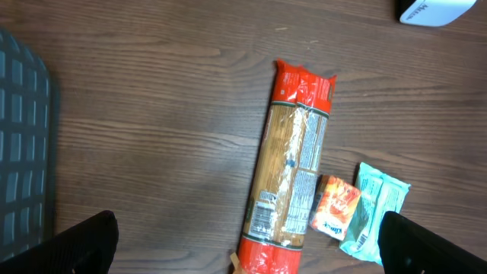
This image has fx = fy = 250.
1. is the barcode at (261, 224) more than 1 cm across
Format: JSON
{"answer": true}
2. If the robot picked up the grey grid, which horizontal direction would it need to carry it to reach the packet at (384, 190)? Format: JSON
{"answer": "right"}
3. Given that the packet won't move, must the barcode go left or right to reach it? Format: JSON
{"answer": "right"}
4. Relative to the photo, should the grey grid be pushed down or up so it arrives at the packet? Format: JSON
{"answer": "down"}
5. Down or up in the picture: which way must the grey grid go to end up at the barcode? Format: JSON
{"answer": "down"}
